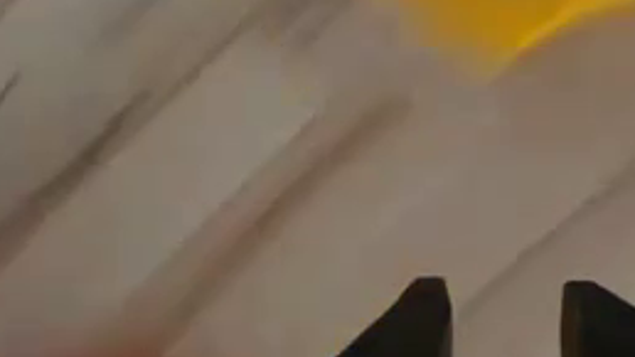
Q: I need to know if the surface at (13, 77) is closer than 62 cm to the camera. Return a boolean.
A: True
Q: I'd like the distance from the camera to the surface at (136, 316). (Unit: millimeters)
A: 342 mm.
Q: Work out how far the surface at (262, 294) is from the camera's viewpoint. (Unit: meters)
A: 0.327 m.
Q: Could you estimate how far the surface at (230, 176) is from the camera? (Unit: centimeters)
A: 32.3 cm.
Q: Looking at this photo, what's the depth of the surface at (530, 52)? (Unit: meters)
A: 0.287 m.
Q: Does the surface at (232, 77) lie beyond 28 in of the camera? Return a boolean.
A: False
